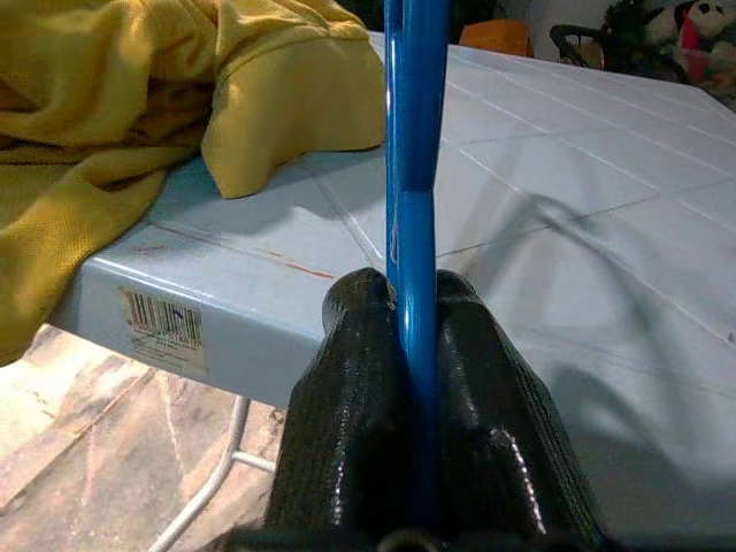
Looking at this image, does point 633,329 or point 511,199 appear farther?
point 511,199

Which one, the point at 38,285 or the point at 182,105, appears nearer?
the point at 38,285

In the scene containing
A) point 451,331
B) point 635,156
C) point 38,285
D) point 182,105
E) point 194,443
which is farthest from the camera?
point 194,443

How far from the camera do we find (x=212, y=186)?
218 mm

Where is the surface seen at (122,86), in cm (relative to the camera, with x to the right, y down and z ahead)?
(-10.2, -7.8, 19.5)

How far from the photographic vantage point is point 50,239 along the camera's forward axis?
0.165 m

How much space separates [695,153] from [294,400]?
0.463m

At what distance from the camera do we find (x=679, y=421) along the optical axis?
0.141 metres

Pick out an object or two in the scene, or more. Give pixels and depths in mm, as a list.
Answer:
- small white barcode sticker [162,324]: 167 mm

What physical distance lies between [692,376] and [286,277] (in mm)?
145

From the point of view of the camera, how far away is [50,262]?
0.538 ft

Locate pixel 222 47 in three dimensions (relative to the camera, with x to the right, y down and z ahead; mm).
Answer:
(-64, -102, 209)

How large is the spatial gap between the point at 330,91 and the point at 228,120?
6.7cm

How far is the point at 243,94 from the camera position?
213mm

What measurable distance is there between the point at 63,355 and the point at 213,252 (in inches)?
42.95

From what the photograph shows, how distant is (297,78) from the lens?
9.11 inches

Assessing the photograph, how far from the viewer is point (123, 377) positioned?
1.019 meters

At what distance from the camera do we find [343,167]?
25.5cm
